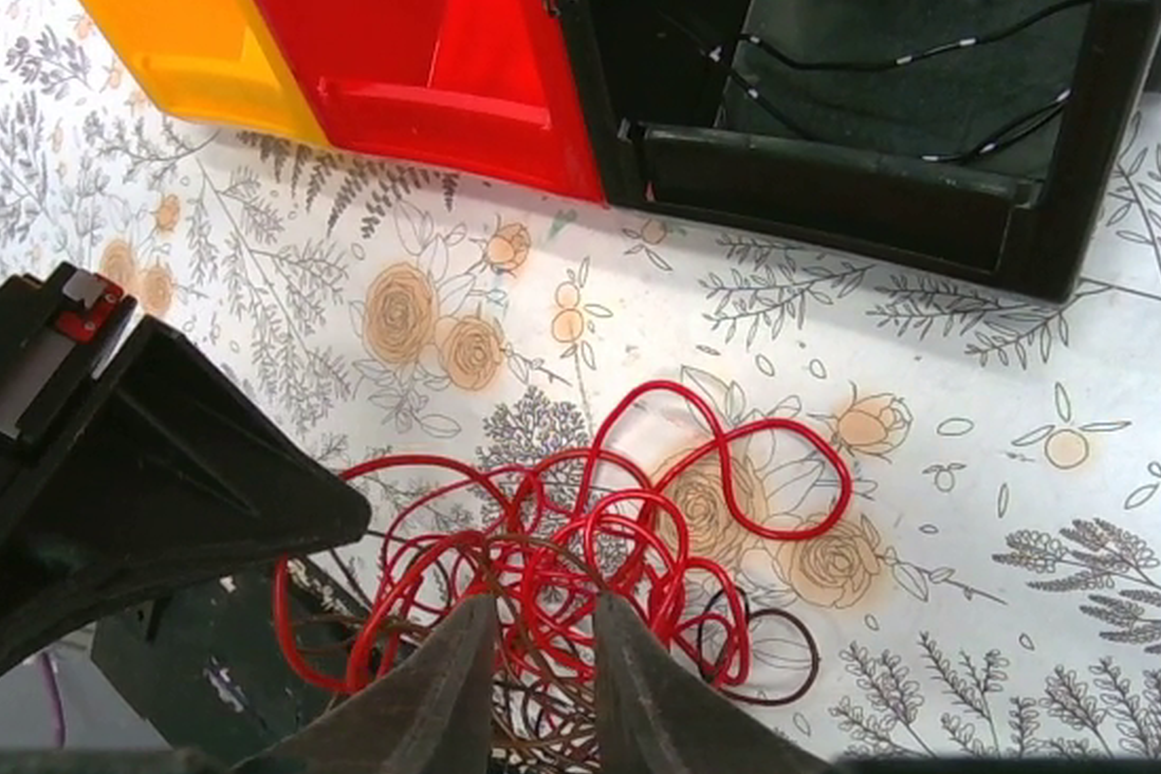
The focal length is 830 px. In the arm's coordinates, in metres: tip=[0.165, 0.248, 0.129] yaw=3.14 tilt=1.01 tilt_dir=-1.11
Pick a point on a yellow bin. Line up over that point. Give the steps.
Yellow bin: pixel (237, 85)
Spot straight below the gripper: (776, 567)
Error right in the image ≈ -0.188 m
Error up in the image ≈ 0.175 m
Image right, in the arm's axes = (cos(yaw), sin(yaw)) = (cos(3.14), sin(3.14)) = (-1.000, 0.002)
Image up, in the arm's axes = (-sin(yaw), cos(yaw)) = (-0.002, -1.000)
Move = error right · image right + error up · image up = -0.188 · (-1.000, 0.002) + 0.175 · (-0.002, -1.000) = (0.188, -0.175) m
Target = tip + move = (0.165, 0.248) + (0.188, -0.175) = (0.353, 0.073) m
Length of the move = √(0.188² + (-0.175)²) = 0.257 m
Lined up already (within 0.02 m)? 0.257 ≥ 0.02, so no
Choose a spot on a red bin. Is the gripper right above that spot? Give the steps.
Red bin: pixel (411, 53)
Spot straight below the gripper: (776, 567)
Error right in the image ≈ -0.125 m
Error up in the image ≈ 0.179 m
Image right, in the arm's axes = (cos(yaw), sin(yaw)) = (cos(3.14), sin(3.14)) = (-1.000, 0.002)
Image up, in the arm's axes = (-sin(yaw), cos(yaw)) = (-0.002, -1.000)
Move = error right · image right + error up · image up = -0.125 · (-1.000, 0.002) + 0.179 · (-0.002, -1.000) = (0.125, -0.179) m
Target = tip + move = (0.165, 0.248) + (0.125, -0.179) = (0.290, 0.069) m
Length of the move = √(0.125² + (-0.179)²) = 0.218 m
Lined up (within 0.02 m)? 0.218 ≥ 0.02, so no
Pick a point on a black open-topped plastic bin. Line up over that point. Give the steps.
Black open-topped plastic bin: pixel (745, 159)
Spot straight below the gripper: (776, 567)
Error right in the image ≈ 0.010 m (as if seen from straight overhead; perspective puts the point's pixel left of the landing spot)
Error up in the image ≈ 0.101 m
Image right, in the arm's axes = (cos(yaw), sin(yaw)) = (cos(3.14), sin(3.14)) = (-1.000, 0.002)
Image up, in the arm's axes = (-sin(yaw), cos(yaw)) = (-0.002, -1.000)
Move = error right · image right + error up · image up = 0.010 · (-1.000, 0.002) + 0.101 · (-0.002, -1.000) = (-0.010, -0.101) m
Target = tip + move = (0.165, 0.248) + (-0.010, -0.101) = (0.155, 0.147) m
Length of the move = √((-0.010)² + (-0.101)²) = 0.101 m
Lined up already (within 0.02 m)? 0.101 ≥ 0.02, so no
